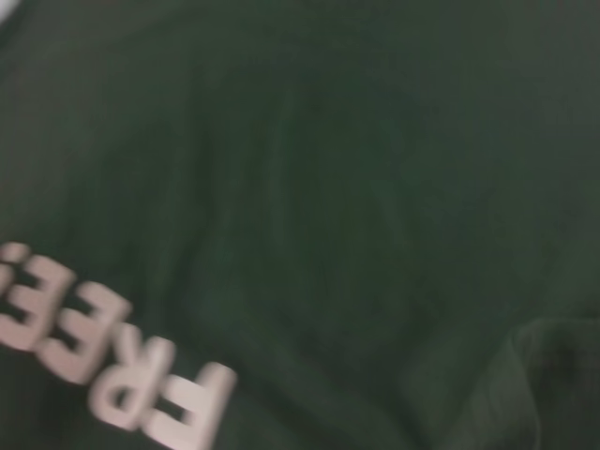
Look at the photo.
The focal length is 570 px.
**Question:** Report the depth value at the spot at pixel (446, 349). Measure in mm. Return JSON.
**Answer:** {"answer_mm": 290}

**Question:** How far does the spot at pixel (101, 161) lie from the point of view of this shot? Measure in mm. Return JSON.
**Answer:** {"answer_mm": 389}

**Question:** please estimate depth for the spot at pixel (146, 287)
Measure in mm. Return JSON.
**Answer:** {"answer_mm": 333}

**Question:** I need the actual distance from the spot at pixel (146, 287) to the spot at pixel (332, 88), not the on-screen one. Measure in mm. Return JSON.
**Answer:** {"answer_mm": 185}

